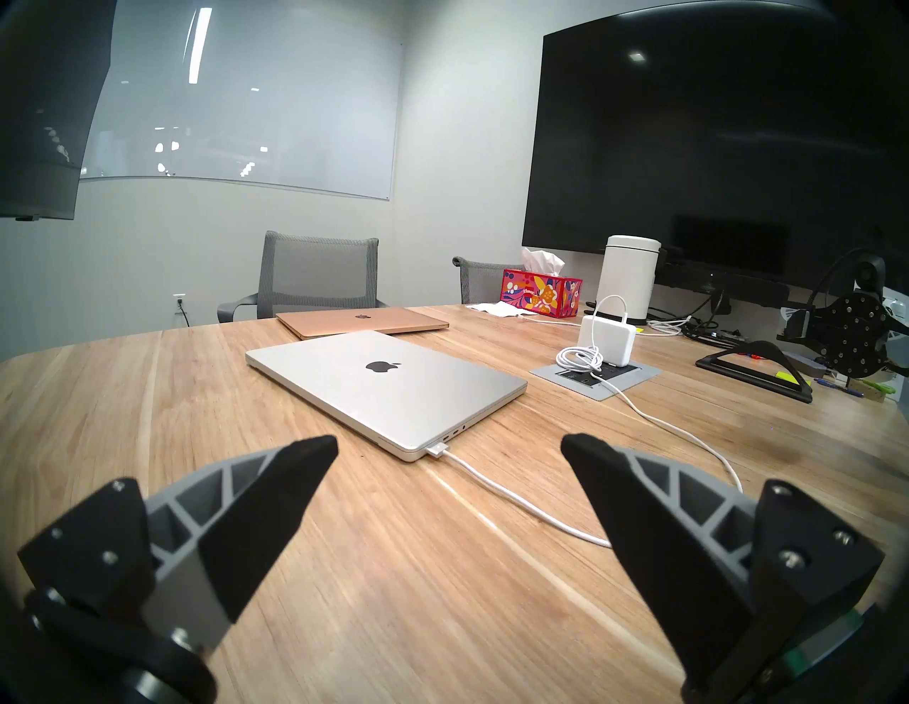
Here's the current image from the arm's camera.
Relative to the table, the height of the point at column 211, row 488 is 4.7 inches.
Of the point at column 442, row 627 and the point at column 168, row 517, the point at column 168, row 517 is higher.
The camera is 6.9 inches above the table.
